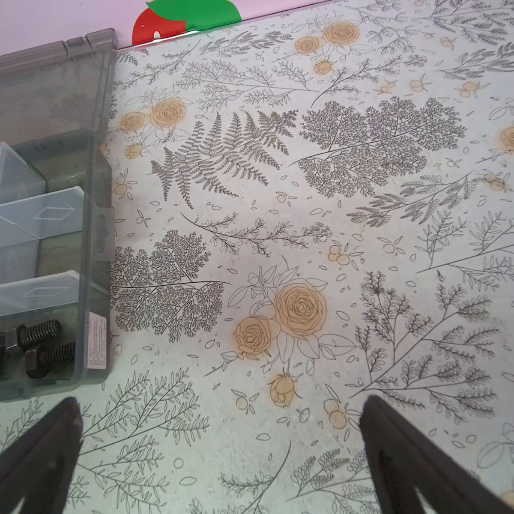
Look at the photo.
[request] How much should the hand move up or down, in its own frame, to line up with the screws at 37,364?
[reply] down by 3.0 inches
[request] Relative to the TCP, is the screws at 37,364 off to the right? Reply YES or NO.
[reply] NO
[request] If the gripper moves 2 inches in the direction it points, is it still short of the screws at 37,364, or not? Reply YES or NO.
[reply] YES
